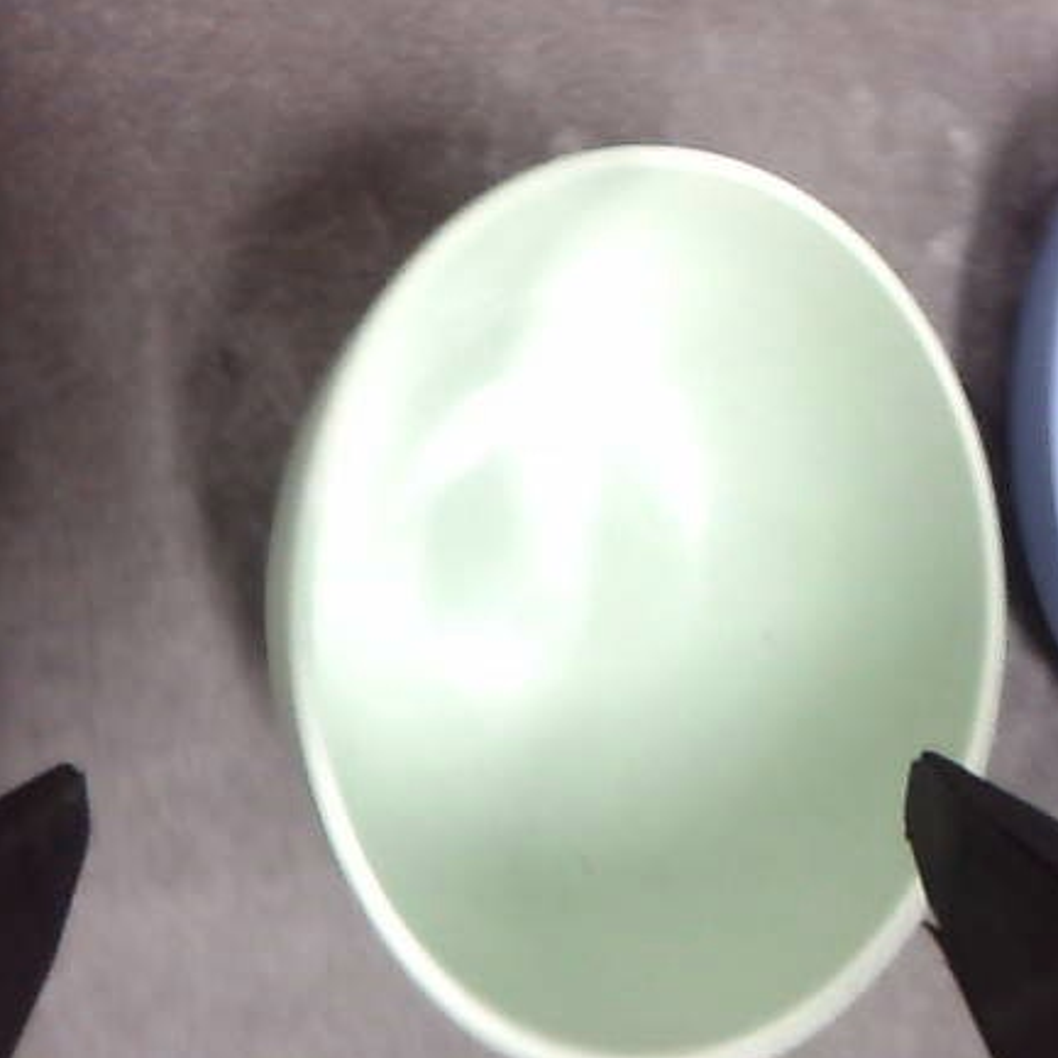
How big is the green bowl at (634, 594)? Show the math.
True size ≈ 13.8 cm
Edge pixels: (494, 190), (797, 1039)
Size in the image = √((797 − 494)² + (1039 − 190)²) = 901 px
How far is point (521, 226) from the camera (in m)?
0.169
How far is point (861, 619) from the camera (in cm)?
21.9
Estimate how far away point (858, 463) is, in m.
0.217
